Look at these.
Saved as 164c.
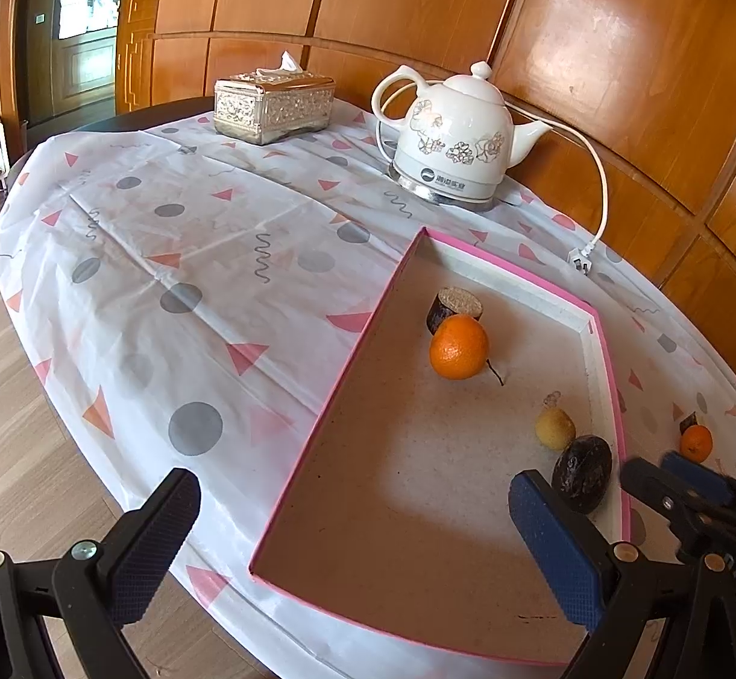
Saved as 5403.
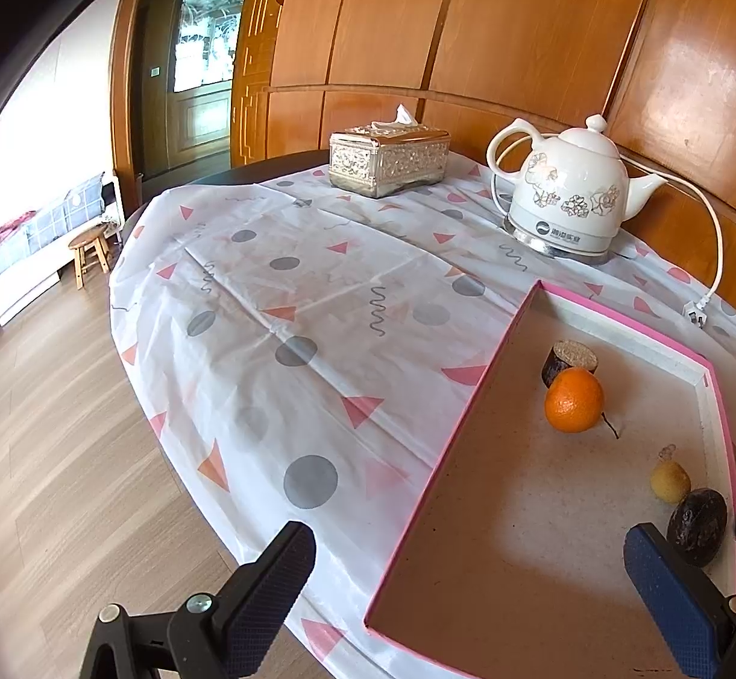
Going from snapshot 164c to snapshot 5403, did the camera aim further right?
no

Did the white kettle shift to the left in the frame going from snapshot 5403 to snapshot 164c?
yes

